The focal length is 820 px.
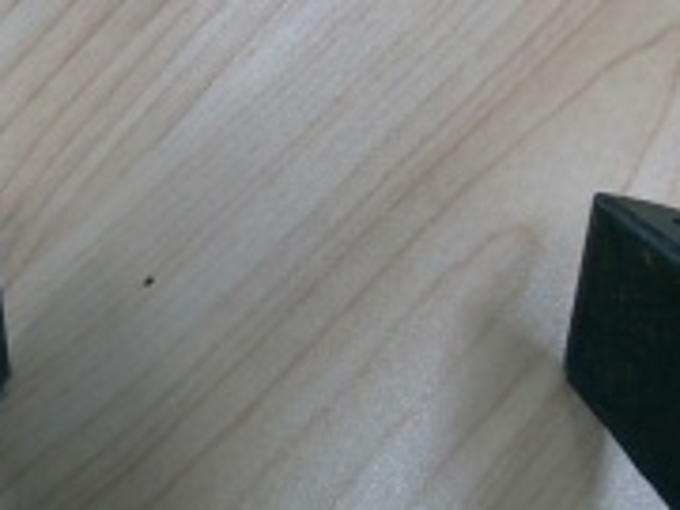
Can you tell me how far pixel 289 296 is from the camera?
0.356 ft

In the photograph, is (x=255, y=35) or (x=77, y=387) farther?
(x=255, y=35)

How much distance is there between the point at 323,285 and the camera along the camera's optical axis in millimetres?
110

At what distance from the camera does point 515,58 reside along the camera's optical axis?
132mm

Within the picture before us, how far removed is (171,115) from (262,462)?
5.2cm

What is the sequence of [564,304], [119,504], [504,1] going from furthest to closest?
1. [504,1]
2. [564,304]
3. [119,504]

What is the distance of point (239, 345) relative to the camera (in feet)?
0.343

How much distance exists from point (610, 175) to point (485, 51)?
0.027m

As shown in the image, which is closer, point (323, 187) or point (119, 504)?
point (119, 504)

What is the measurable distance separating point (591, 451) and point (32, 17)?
3.98 inches

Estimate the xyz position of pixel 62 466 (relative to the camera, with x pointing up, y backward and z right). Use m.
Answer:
(-0.025, -0.094, -0.033)

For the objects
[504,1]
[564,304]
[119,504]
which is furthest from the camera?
[504,1]

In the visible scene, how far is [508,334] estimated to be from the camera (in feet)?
0.363

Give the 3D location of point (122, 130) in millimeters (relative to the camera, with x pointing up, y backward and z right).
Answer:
(18, -116, -32)

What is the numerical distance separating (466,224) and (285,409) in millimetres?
37

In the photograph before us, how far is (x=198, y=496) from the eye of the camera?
9.5 centimetres

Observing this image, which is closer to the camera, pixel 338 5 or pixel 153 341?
pixel 153 341

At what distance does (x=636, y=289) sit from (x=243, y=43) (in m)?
0.070

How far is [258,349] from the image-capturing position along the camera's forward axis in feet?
0.343

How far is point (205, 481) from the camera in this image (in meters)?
0.096

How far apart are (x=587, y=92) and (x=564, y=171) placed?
1.5cm

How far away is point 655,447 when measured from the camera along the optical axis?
84mm

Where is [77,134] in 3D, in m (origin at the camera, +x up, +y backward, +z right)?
(0.018, -0.115, -0.038)
